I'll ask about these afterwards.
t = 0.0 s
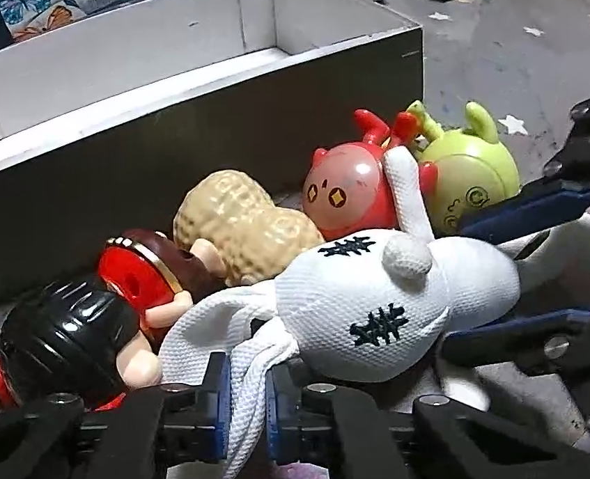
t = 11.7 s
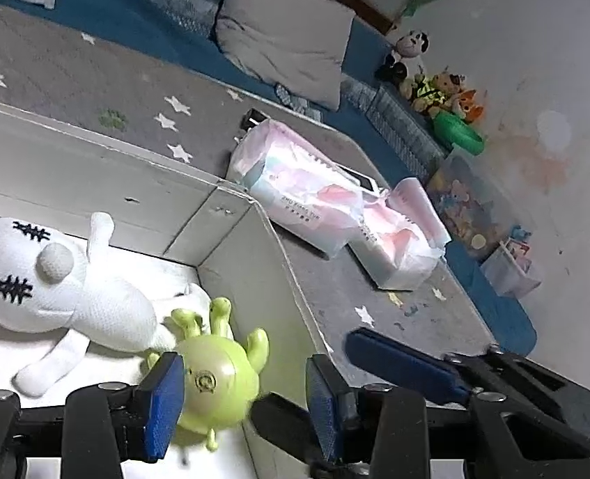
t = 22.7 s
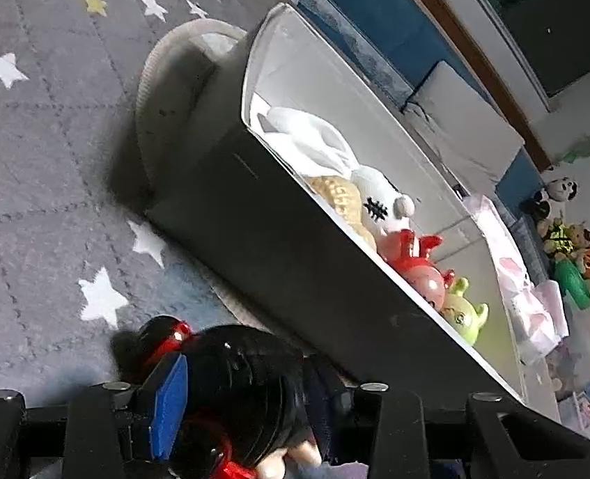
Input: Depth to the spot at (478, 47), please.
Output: It's roughly 2323 mm from the lens.
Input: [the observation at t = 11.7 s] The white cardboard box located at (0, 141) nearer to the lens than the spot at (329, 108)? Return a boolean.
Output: true
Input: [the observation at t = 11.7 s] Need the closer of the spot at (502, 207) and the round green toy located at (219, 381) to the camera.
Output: Looks like the round green toy located at (219, 381).
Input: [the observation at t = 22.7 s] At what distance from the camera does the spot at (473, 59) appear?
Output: The spot at (473, 59) sits about 2301 mm away.
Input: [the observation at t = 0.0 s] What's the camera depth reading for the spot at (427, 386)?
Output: About 171 mm from the camera.
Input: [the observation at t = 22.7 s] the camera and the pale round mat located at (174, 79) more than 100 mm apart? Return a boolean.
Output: true
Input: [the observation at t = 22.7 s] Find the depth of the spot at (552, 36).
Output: About 2473 mm from the camera.
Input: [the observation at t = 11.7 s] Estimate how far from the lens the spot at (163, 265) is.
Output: The depth is 312 mm.
